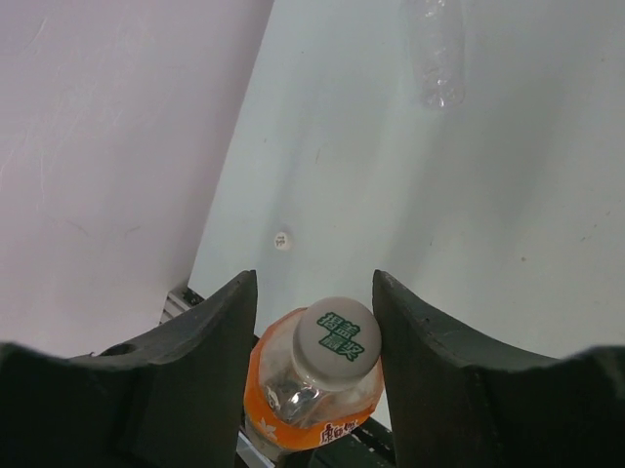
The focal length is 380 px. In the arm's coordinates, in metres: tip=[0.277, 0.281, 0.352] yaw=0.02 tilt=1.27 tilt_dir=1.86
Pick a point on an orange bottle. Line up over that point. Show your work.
Orange bottle: pixel (312, 405)
Going straight down, the gripper lands at: (524, 318)
Offset right in the image ~ -0.011 m
Offset up in the image ~ -0.048 m
Image right, in the arm's axes = (cos(yaw), sin(yaw)) = (cos(0.02), sin(0.02)) = (1.000, 0.020)
Image up, in the arm's axes = (-sin(yaw), cos(yaw)) = (-0.020, 1.000)
Move = offset right * image right + offset up * image up = -0.011 * (1.000, 0.020) + (-0.048) * (-0.020, 1.000) = (-0.010, -0.048) m
Target = tip + move = (0.277, 0.281) + (-0.010, -0.048) = (0.267, 0.233) m
Length of the move = sqrt((-0.010)**2 + (-0.048)**2) = 0.049 m
Lined up before the move (within 0.02 m)? 0.049 >= 0.02, so no
